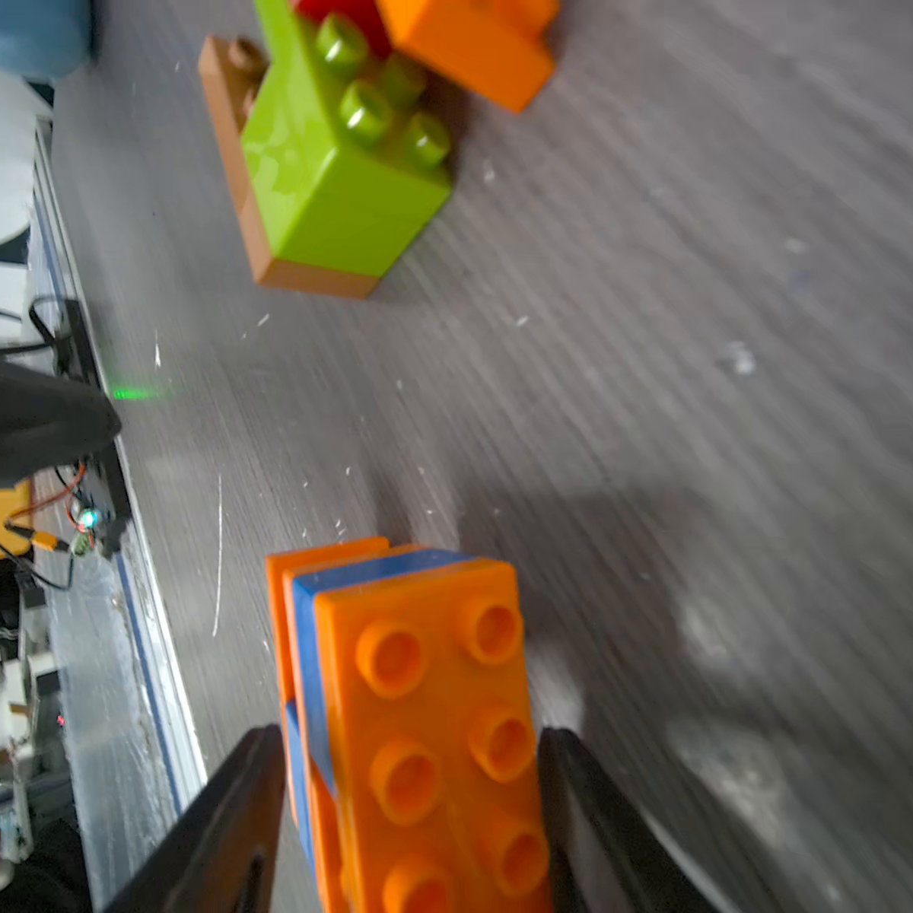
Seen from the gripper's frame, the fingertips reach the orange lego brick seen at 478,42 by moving 0.8 centimeters right, 10.7 centimeters up and 4.1 centimeters forward.
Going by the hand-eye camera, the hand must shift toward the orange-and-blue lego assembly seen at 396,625 up.
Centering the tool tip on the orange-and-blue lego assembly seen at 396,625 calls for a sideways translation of 0.5 centimeters left.
